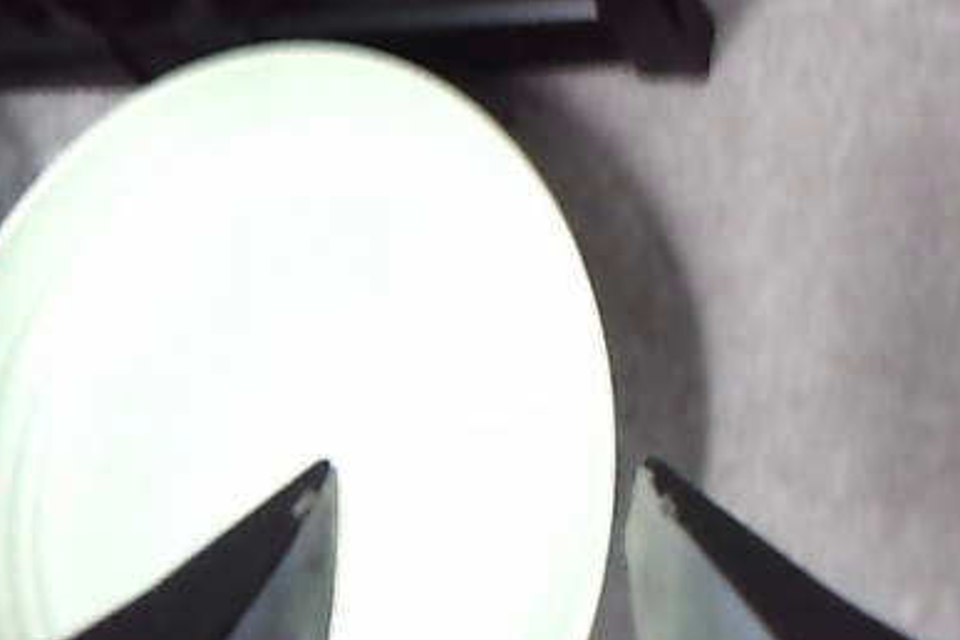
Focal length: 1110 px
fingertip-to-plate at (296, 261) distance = 17.5 cm.
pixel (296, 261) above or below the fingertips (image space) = Above.
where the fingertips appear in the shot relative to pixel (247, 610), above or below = Above.
